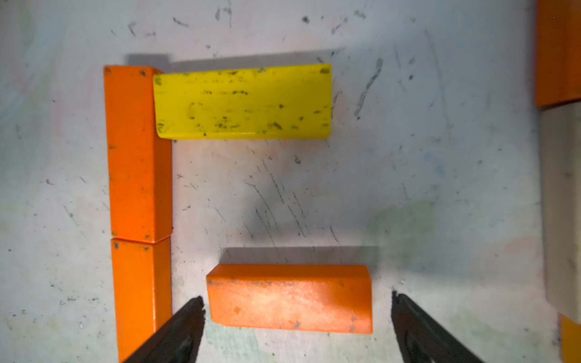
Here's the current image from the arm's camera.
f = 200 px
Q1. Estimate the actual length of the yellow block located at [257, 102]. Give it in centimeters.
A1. 9.0 cm

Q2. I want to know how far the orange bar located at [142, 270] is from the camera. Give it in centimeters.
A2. 12.0 cm

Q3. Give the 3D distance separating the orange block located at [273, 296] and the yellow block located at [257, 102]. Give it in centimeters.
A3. 9.3 cm

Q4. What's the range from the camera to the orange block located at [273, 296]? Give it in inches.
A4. 4.3 in

